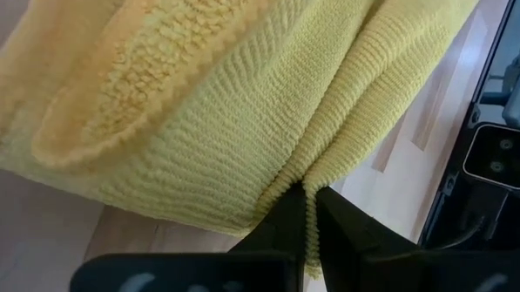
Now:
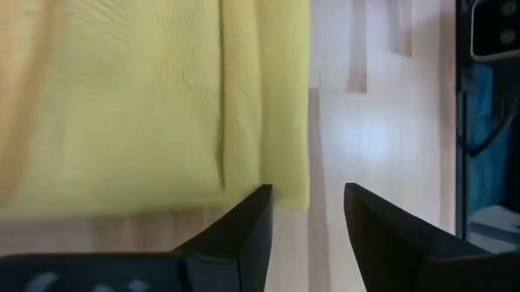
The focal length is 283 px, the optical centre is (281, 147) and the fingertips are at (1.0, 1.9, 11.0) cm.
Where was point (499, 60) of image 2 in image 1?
[481, 182]
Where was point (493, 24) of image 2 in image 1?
[489, 151]
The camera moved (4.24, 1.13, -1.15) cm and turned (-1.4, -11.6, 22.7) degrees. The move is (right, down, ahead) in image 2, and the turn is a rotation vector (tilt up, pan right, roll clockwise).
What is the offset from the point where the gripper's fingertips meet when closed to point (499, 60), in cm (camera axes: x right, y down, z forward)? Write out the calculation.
Match in image 1: (481, 182)
Lens distortion: small
Corrected for the turn = (481, 182) rotated by (1.4, 11.6, -22.7) degrees = (578, 73)
Parallax in x = 578 - 499 = 79 px
Pixels from centre = 578 - 281 = 297 px
Depth = (focal length · move right - pixels from centre · move ahead) / parallax = (283 · 4.24 - 297 · (-1.15)) / 79 = (1199.92 - (-341.55)) / 79 = 1541.47 / 79 = 19.5 cm
Right of the camera ≈ 15.3 cm
Down from the camera ≈ -6.1 cm
From the fingertips = (right, down, depth) - fingertips = (15.3, -6.1, 19.5) - (1.0, 1.9, 11.0) = (14.3, -8.0, 8.5) cm
Between the fingers? no
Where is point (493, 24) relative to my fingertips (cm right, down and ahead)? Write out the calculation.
Match in image 1: (489, 151)
Lens distortion: small
Corrected for the turn = (489, 151) rotated by (1.4, 11.6, -22.7) degrees = (574, 35)
Parallax in x = 574 - 493 = 81 px
Pixels from centre = 574 - 281 = 293 px
Depth = (focal length · move right - pixels from centre · move ahead) / parallax = (283 · 4.24 - 293 · (-1.15)) / 81 = (1199.92 - (-336.95)) / 81 = 1536.87 / 81 = 19.0 cm
Right of the camera ≈ 14.5 cm
Down from the camera ≈ -8.4 cm
From the fingertips = (right, down, depth) - fingertips = (14.5, -8.4, 19.0) - (1.0, 1.9, 11.0) = (13.5, -10.3, 8.0) cm
Between the fingers? no
